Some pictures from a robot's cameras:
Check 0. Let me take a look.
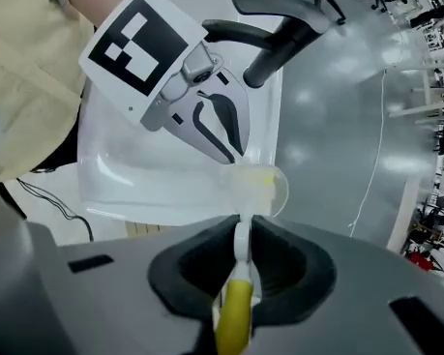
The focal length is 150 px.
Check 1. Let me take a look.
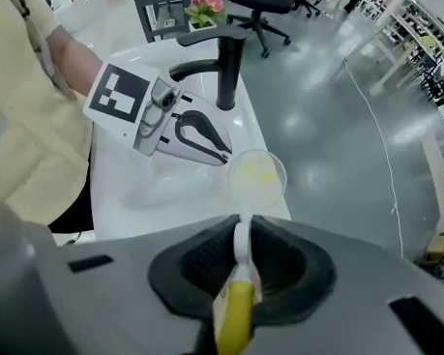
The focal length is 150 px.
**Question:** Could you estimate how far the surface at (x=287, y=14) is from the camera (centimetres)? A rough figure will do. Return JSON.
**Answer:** {"estimate_cm": 102}

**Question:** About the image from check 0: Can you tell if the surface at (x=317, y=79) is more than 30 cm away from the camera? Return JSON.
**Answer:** {"estimate": true}

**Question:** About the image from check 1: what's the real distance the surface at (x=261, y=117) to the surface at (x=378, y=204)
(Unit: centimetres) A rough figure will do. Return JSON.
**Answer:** {"estimate_cm": 114}

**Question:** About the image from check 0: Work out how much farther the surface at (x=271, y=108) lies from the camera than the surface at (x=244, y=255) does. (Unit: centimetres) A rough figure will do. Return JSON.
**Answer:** {"estimate_cm": 15}

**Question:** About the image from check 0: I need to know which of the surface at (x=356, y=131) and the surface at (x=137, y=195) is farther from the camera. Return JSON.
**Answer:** {"estimate": "surface at (x=356, y=131)"}

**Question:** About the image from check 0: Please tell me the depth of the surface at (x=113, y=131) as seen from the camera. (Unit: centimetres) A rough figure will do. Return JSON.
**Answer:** {"estimate_cm": 25}

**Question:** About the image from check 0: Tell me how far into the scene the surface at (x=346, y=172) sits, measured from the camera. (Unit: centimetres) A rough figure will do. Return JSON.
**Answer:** {"estimate_cm": 89}

